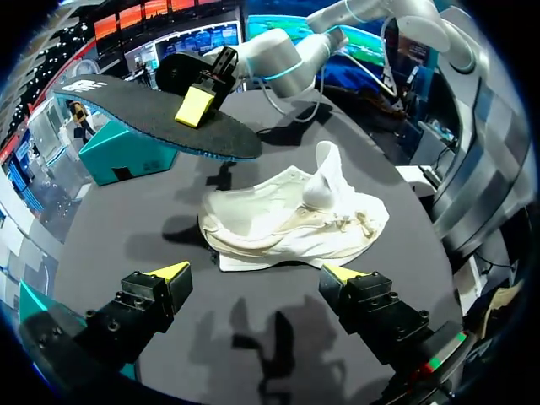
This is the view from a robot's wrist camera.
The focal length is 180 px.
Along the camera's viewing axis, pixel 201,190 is 36.0 cm out.
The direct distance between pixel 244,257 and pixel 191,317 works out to 12.4 cm.
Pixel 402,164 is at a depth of 158.5 cm.
